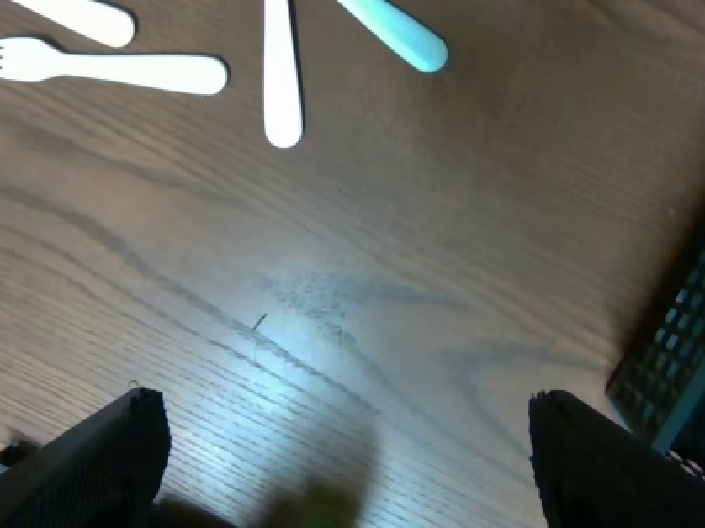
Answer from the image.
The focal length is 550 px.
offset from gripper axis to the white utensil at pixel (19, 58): left 202 mm; up 18 mm
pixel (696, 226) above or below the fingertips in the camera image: above
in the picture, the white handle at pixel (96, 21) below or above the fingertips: above
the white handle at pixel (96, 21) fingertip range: 323 mm
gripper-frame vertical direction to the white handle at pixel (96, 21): up
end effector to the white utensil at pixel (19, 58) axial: 279 mm
